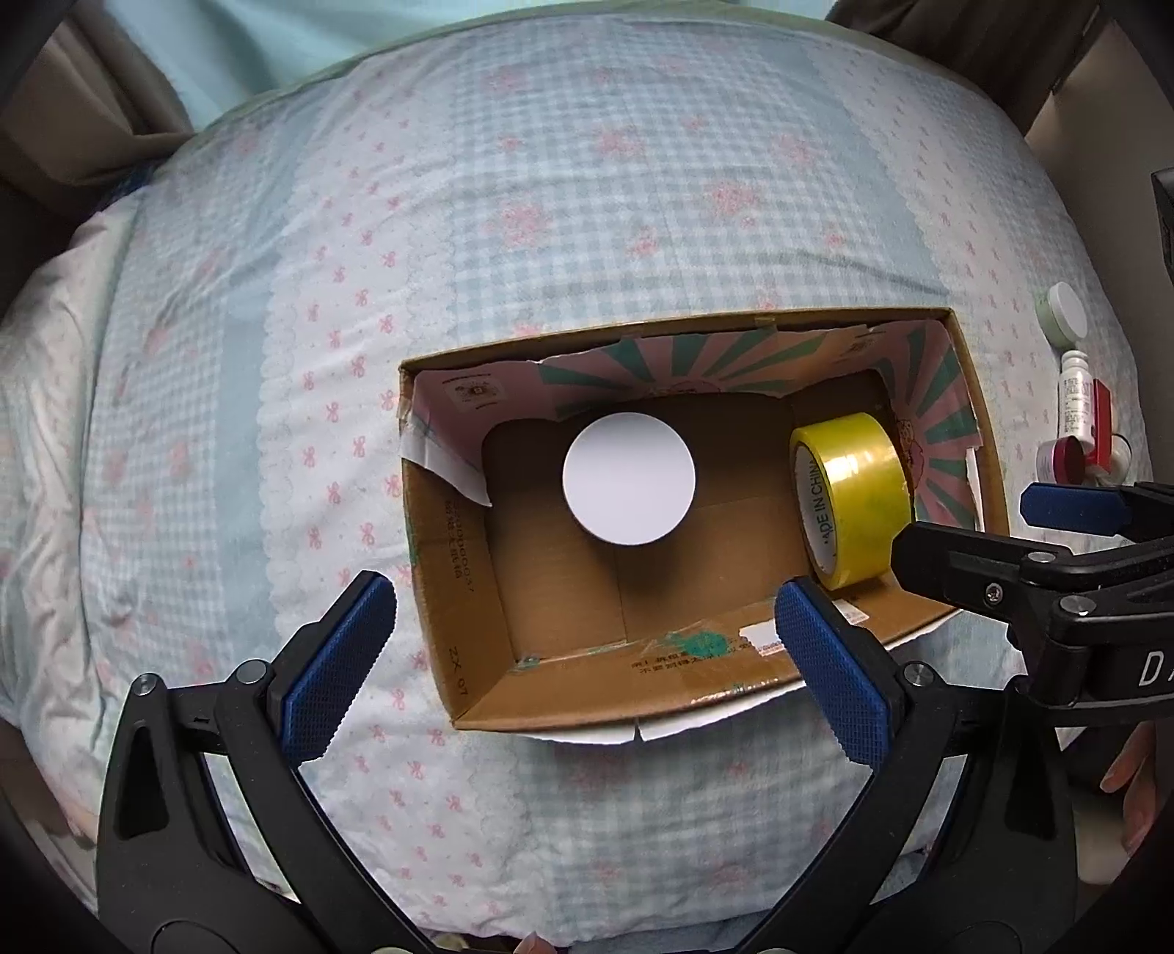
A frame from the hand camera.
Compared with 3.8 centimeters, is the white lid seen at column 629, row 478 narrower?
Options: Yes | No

No

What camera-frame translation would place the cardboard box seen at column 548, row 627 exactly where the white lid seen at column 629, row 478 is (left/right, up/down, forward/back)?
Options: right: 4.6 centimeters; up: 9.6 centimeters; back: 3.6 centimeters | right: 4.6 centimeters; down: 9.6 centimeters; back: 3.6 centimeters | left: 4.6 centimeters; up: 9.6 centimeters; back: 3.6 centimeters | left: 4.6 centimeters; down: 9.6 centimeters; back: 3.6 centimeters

right: 4.6 centimeters; up: 9.6 centimeters; back: 3.6 centimeters

